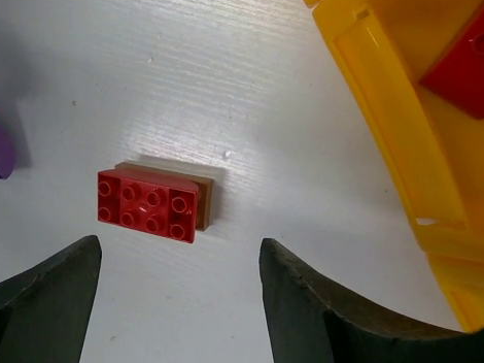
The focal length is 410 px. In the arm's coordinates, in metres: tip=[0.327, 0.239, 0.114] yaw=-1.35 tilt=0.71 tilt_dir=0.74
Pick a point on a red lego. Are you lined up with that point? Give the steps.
Red lego: at (471, 77)
Where the gripper would land if lowered straight down: (251, 187)
Error right in the image: about 0.097 m
Error up in the image: about 0.060 m
Image right, in the arm's axes = (cos(yaw), sin(yaw)) = (cos(-1.35), sin(-1.35)) = (0.219, -0.976)
Image up, in the arm's axes = (-sin(yaw), cos(yaw)) = (0.976, 0.219)
Move = error right * image right + error up * image up = 0.097 * (0.219, -0.976) + 0.060 * (0.976, 0.219) = (0.080, -0.082) m
Goal = tip + move = (0.327, 0.239) + (0.080, -0.082) = (0.407, 0.157) m
Length of the move = sqrt(0.080^2 + (-0.082)^2) = 0.115 m
Lined up (within 0.02 m)? 0.115 >= 0.02, so no
